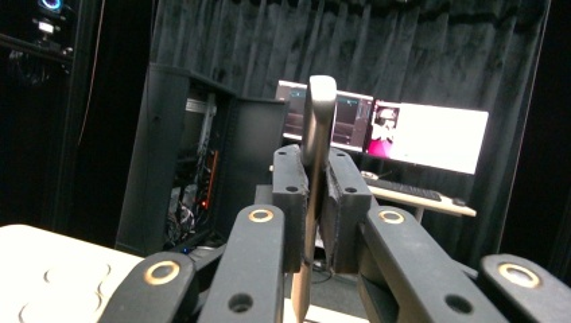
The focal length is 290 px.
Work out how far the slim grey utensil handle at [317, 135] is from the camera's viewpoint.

I'd say 8.9 centimeters.

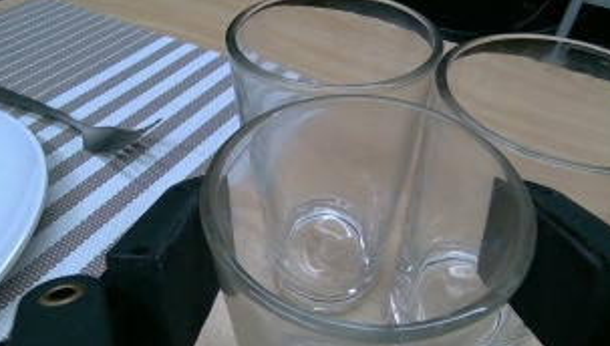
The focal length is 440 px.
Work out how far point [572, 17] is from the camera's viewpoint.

I'd say 140.9 centimeters.

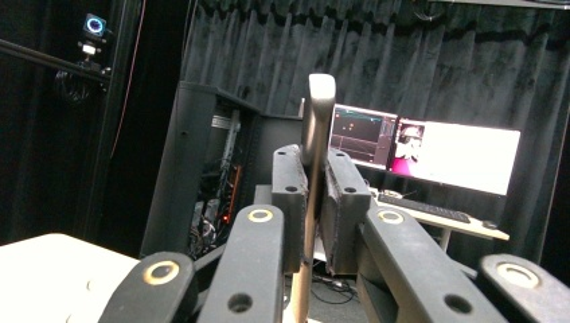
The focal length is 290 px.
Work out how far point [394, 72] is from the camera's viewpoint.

I'd say 198.3 centimeters.

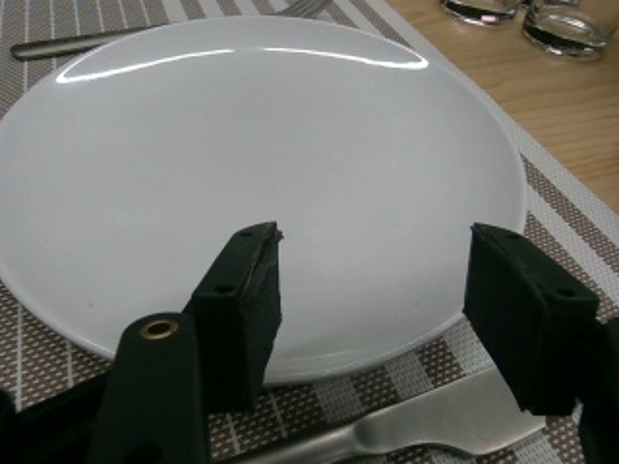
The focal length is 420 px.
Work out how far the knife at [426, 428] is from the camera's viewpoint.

I'd say 11.1 centimeters.

